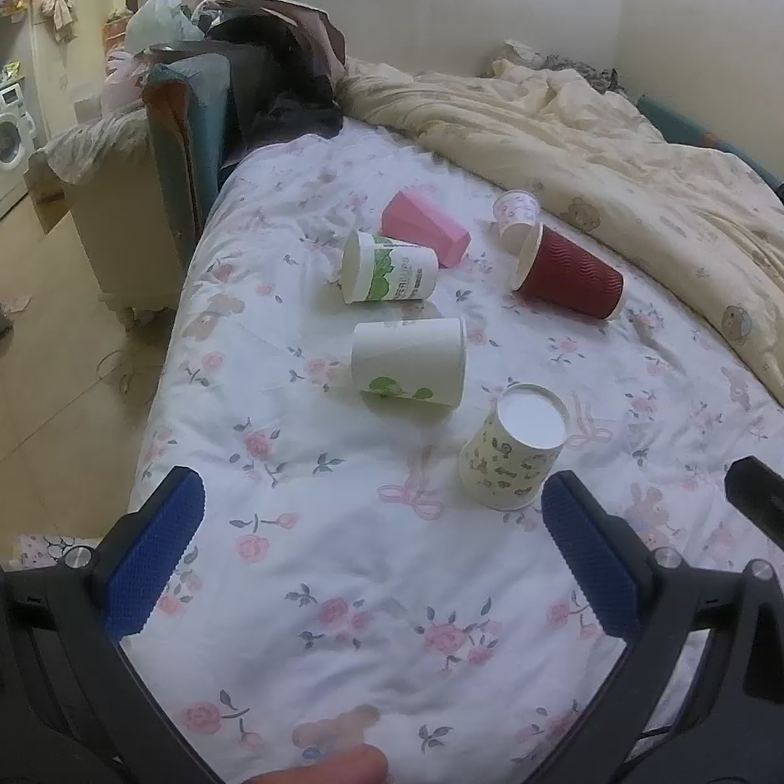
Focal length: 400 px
If the image were wrongly displayed as its mirror image, which way would one look from the white cup located at (x=414, y=358) to find the red cup located at (x=554, y=270), left or right? Return JSON.
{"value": "left"}
With the origin at the white cup located at (x=414, y=358) and x increasing to the left in the image, is the red cup located at (x=554, y=270)'s x coordinate negative or positive? Return JSON.
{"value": "negative"}
After a quarter turn clockwise of the image, which of the red cup located at (x=554, y=270) or the patterned paper cup located at (x=507, y=461) lies closer to the left edge? Return JSON.
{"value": "the patterned paper cup"}
Which is nearer to bumping into the bottom border of the picture: the patterned paper cup located at (x=507, y=461) or the red cup located at (x=554, y=270)? Return JSON.
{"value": "the patterned paper cup"}
